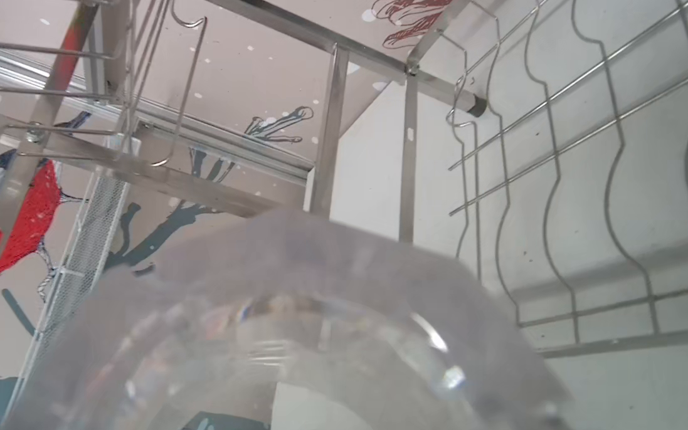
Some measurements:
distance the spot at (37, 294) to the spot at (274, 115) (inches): 19.0
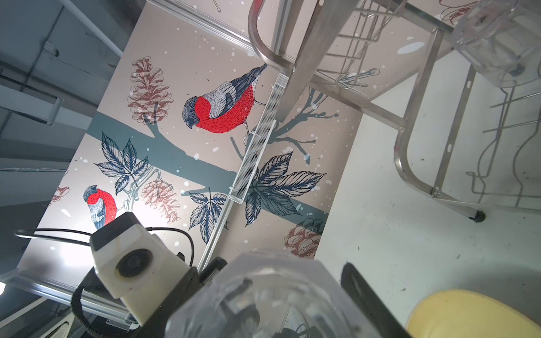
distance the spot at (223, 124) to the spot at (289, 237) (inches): 19.4
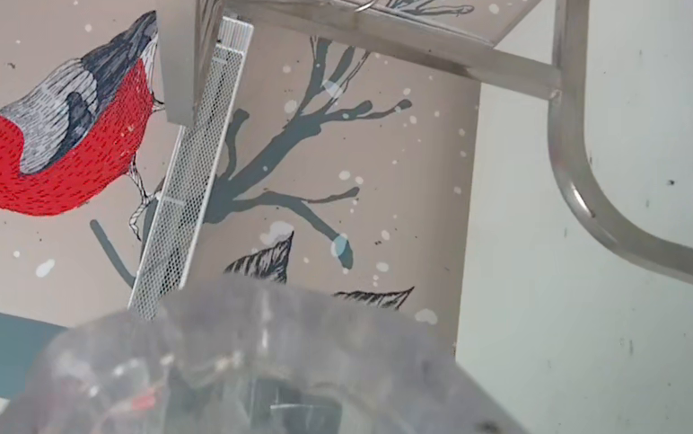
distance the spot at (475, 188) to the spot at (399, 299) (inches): 6.3
